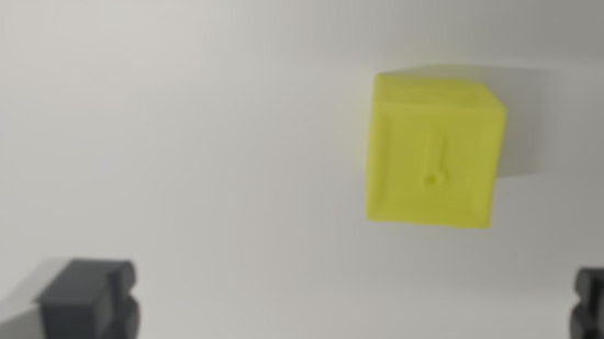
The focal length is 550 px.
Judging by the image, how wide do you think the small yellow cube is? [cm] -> 5.5 centimeters.
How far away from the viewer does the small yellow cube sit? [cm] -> 23.3 centimeters.
